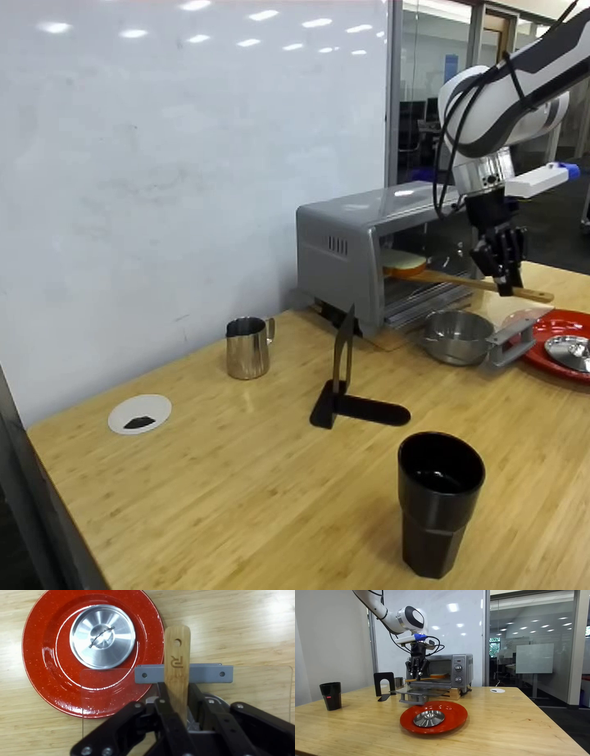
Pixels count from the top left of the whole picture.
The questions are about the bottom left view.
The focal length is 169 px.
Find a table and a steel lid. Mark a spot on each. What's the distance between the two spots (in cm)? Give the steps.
Table: at (242, 642), depth ≈ 29.3 cm
Steel lid: at (102, 650), depth ≈ 30.5 cm
Difference across the image ≈ 24.5 cm
Depth difference = 30.5 − 29.3 = 1.2 cm
Straight-line distance = √(difference across the image² + depth difference²) = √(24.5² + 1.2²) = 24.5 cm
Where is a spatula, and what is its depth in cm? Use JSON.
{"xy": [177, 661], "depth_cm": 15.9}
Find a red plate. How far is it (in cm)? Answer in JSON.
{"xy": [37, 636], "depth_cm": 30.5}
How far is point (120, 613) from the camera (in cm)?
30.8
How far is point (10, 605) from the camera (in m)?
0.332
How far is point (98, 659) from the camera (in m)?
0.305
